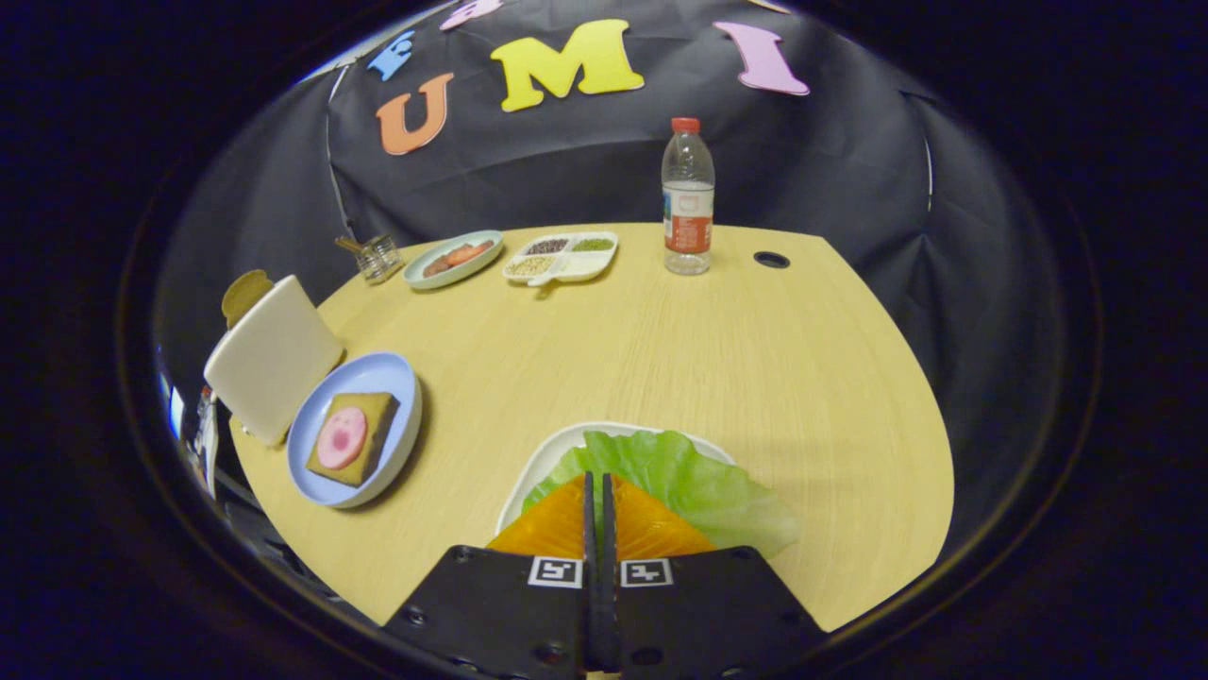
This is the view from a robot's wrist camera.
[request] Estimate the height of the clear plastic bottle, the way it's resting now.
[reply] 21.0 cm
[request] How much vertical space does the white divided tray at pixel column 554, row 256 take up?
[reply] 2.2 cm
